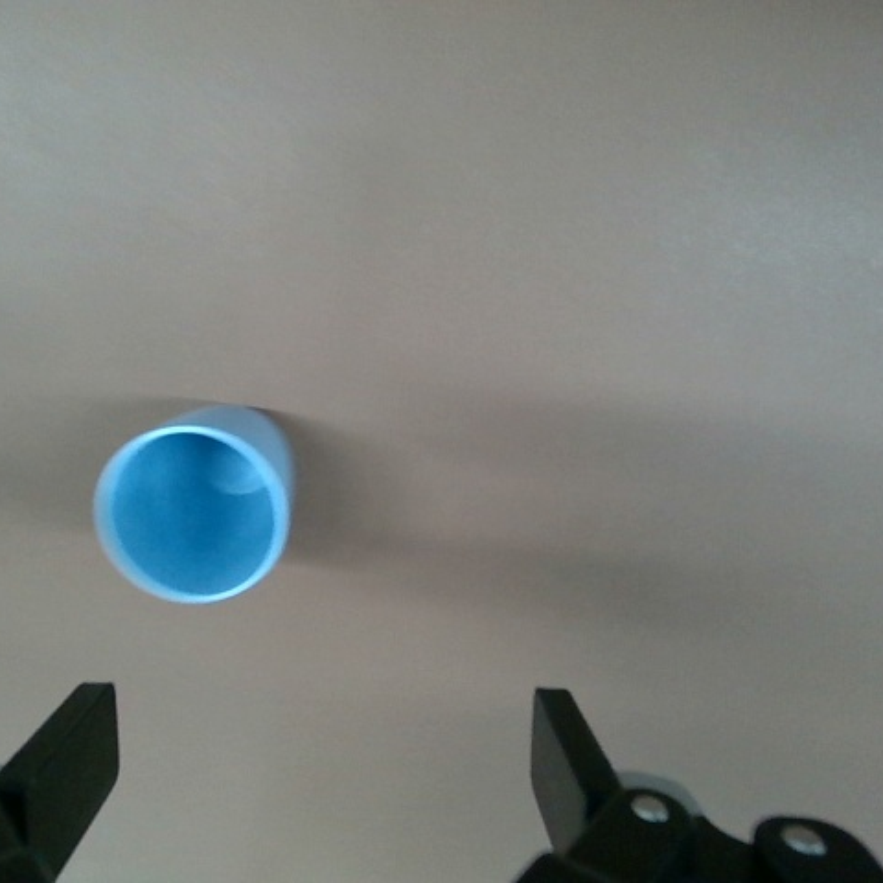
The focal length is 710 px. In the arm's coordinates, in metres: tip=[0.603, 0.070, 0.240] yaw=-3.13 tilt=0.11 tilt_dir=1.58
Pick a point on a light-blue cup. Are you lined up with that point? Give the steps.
Light-blue cup: pixel (195, 495)
Spot straight below the gripper: (354, 454)
Gap right in the image ≈ -0.086 m
Gap up in the image ≈ -0.018 m
Image right, in the arm's axes = (cos(yaw), sin(yaw)) = (cos(-3.13), sin(-3.13)) = (-1.000, -0.012)
Image up, in the arm's axes = (-sin(yaw), cos(yaw)) = (0.012, -1.000)
Move = gap right · image right + gap up · image up = -0.086 · (-1.000, -0.012) + (-0.018) · (0.012, -1.000) = (0.086, 0.019) m
Target = tip + move = (0.603, 0.070) + (0.086, 0.019) = (0.689, 0.089) m
Distance to move = √(0.086² + 0.019²) = 0.088 m
Lined up (within 0.02 m)? 0.088 ≥ 0.02, so no
